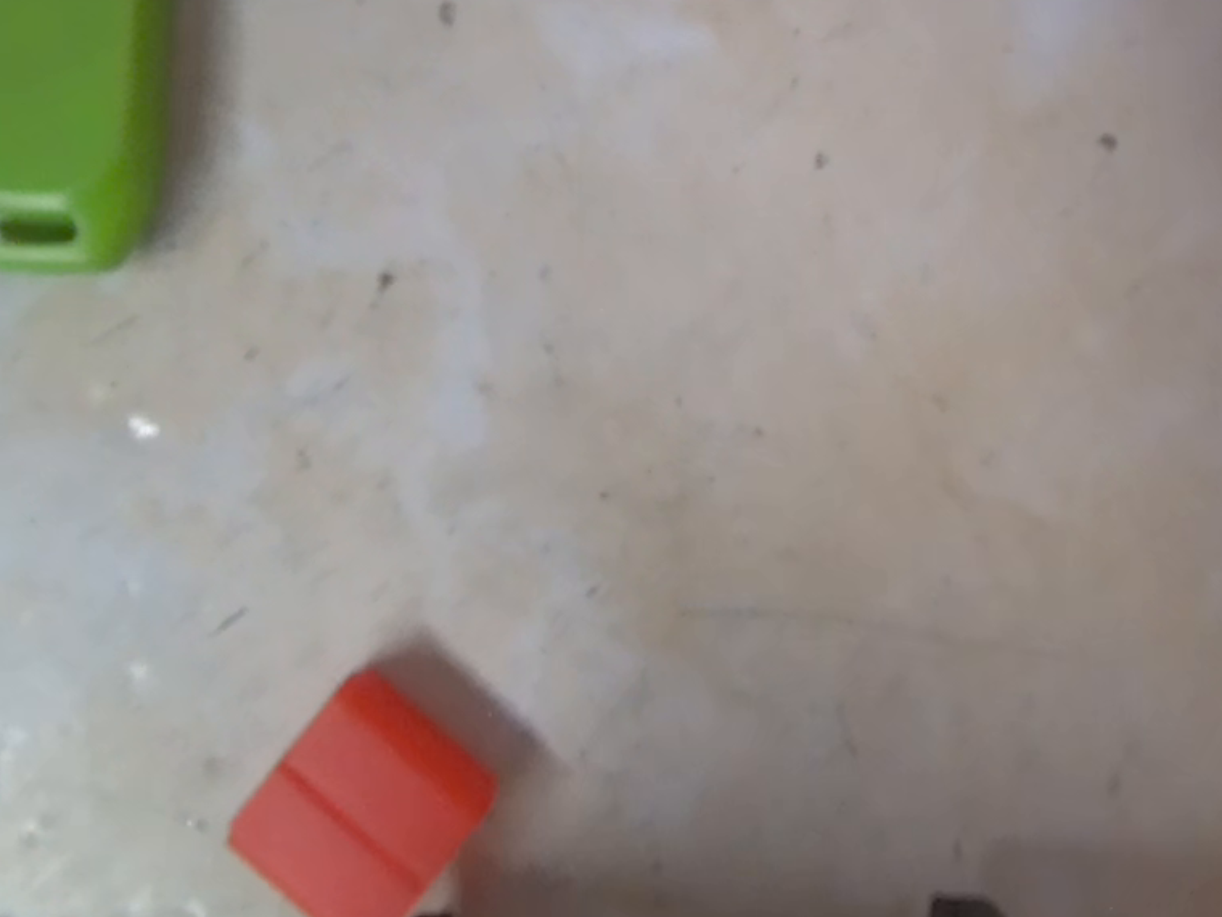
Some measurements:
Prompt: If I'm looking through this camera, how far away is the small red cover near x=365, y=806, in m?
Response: 0.093 meters

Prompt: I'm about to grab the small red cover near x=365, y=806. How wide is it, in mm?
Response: 17 millimeters

